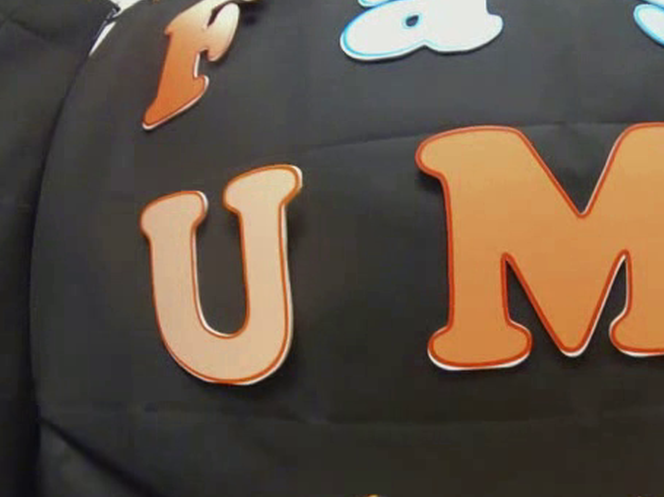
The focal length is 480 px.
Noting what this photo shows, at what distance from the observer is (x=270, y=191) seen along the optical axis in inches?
25.22

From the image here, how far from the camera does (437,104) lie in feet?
1.92

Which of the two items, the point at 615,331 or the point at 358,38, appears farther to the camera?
the point at 358,38

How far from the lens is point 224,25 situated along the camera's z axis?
777 mm

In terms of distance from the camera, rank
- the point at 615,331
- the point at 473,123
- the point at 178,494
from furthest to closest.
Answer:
1. the point at 178,494
2. the point at 473,123
3. the point at 615,331

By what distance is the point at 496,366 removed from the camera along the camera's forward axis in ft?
1.66

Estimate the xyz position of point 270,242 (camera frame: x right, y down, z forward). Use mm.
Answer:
(-84, -10, 629)

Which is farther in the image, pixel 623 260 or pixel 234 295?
pixel 234 295

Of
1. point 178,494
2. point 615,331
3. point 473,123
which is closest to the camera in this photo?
point 615,331

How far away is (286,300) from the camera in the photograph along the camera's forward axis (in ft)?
2.00

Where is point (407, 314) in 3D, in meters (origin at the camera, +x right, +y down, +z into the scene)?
(0.092, 0.091, 0.559)

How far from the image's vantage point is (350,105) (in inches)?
24.61

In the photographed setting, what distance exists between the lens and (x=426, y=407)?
0.54m

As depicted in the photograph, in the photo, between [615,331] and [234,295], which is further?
[234,295]

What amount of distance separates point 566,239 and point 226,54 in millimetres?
645

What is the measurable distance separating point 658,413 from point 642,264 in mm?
224

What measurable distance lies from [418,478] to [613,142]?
1.863 feet

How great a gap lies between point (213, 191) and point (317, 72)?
0.24m

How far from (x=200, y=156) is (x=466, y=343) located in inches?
19.97

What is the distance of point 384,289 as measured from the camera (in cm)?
57.2

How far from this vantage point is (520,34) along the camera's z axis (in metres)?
0.57

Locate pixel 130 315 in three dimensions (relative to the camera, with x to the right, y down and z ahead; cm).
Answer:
(-35.0, 10.9, 73.5)

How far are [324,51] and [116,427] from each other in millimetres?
765
